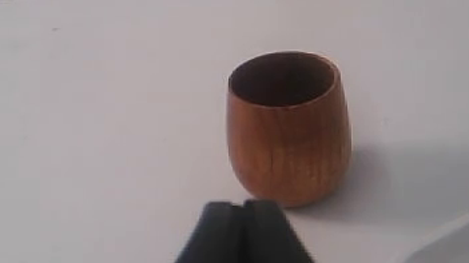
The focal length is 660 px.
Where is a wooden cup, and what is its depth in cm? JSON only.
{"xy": [287, 112], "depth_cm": 35.6}
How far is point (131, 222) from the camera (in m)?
0.406
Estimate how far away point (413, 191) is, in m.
0.399
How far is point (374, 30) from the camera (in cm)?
58.6
